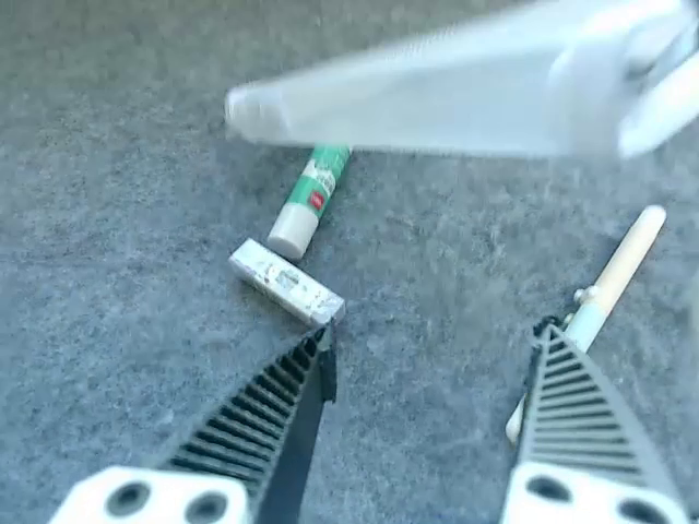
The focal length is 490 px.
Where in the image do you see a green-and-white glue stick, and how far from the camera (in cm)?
(308, 201), 25.8 cm

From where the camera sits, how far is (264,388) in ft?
0.356

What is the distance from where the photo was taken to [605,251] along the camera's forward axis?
0.832 feet

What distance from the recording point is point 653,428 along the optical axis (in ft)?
0.698

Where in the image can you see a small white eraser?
(286, 282)

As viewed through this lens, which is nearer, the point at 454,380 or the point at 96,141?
the point at 454,380

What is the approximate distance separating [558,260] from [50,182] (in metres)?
0.285

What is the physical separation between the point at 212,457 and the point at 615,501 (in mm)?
63

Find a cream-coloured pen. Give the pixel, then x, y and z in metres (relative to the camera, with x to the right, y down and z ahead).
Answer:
(612, 278), at (0.126, 0.009, 0.239)

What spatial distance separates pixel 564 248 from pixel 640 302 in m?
0.043

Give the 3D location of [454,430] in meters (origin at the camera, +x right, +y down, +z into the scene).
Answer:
(0.045, 0.073, 0.212)

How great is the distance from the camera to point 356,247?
0.850 ft

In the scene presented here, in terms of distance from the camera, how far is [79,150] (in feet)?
0.979

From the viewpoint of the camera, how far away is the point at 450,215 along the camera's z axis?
0.267m

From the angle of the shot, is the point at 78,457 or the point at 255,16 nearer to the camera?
the point at 78,457

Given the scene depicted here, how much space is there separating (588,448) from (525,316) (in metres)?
0.165

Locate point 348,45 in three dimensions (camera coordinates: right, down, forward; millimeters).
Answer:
(-1, -146, 338)

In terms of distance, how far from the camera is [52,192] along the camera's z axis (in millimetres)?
283

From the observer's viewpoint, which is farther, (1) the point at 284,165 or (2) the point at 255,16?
(2) the point at 255,16

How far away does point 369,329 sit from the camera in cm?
23.7
